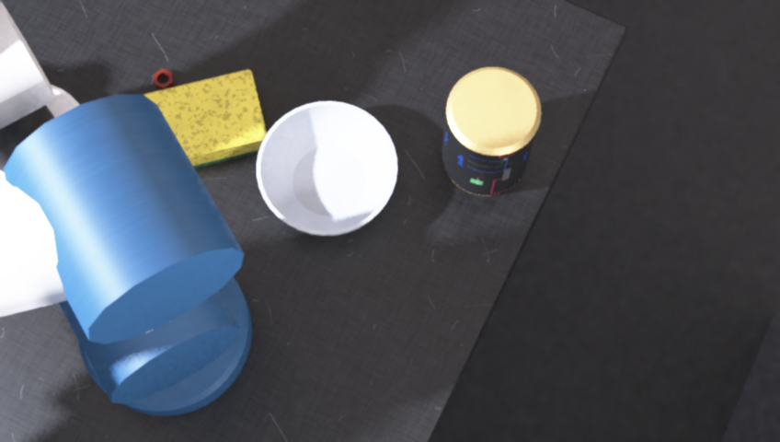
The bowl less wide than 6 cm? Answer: No
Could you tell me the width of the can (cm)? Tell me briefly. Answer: About 7.1 cm, judging by the image.
